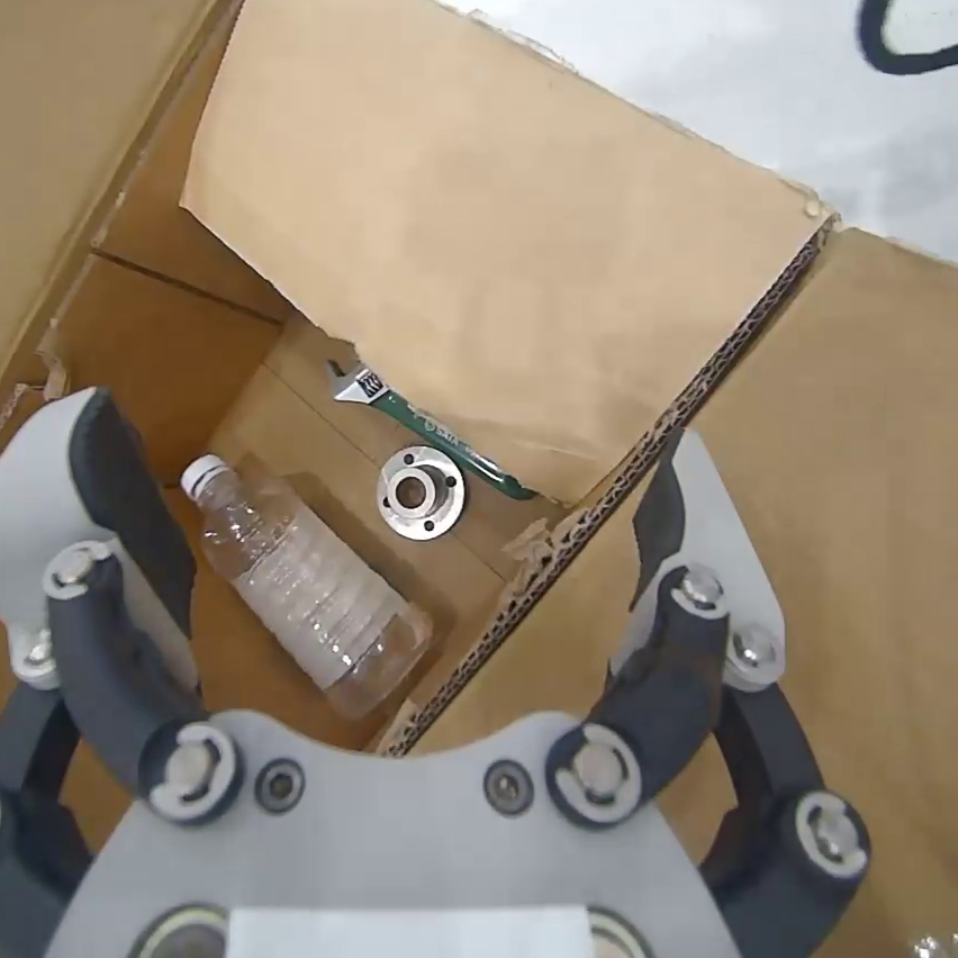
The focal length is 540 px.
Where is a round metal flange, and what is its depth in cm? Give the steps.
Position in the image: (422, 487)
Edges: (421, 445), (421, 540)
Size in pixels = 540 − 445 = 95 px
Real size ≈ 5.7 cm
Distance from the camera = focal length × real size ÷ size in pixels = 540 × 5.7 ÷ 95 = 32.4 cm
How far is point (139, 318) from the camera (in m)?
0.29
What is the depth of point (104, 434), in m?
0.10
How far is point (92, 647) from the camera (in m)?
0.07
